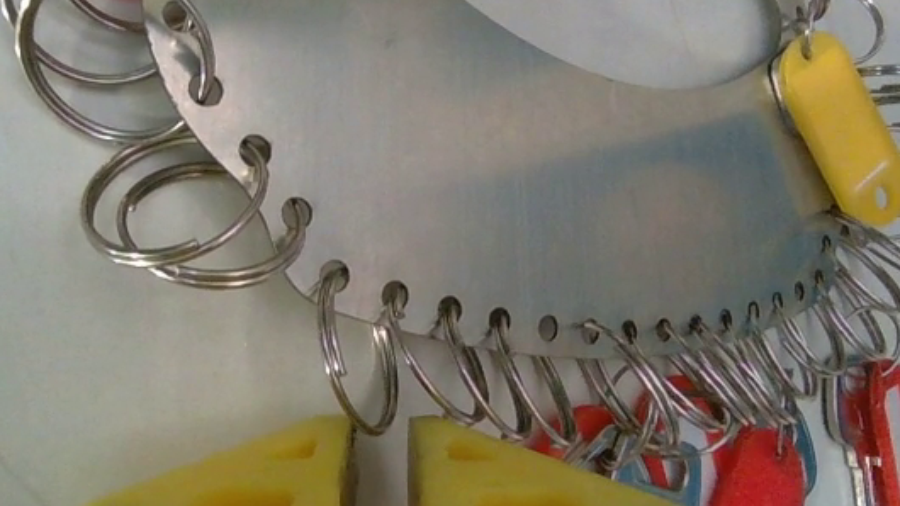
<question>Moving a pointer rightward across the image, is the red tag near (756,503) reached after the red key near (892,398)?
A) no
B) yes</question>
<answer>A</answer>
<question>Would nudging the yellow key near (851,143) a little to the left in the camera's view make the gap between the yellow key near (851,143) and the gripper smaller or larger?
A) smaller
B) larger</question>
<answer>A</answer>
<question>A tray lid slides in from the camera's right side. Which is hidden first: the red key near (892,398) or the red tag near (756,503)?
A) the red key
B) the red tag</question>
<answer>A</answer>
<question>Suppose the image is a map with north at the top. Is the yellow key near (851,143) north of the red tag near (756,503)?
A) no
B) yes</question>
<answer>B</answer>
<question>If the gripper was sweeping leftward in the camera view to line up with the yellow key near (851,143) and stopped now, which describes its error, overshot or stopped short?
A) stopped short
B) overshot</question>
<answer>B</answer>
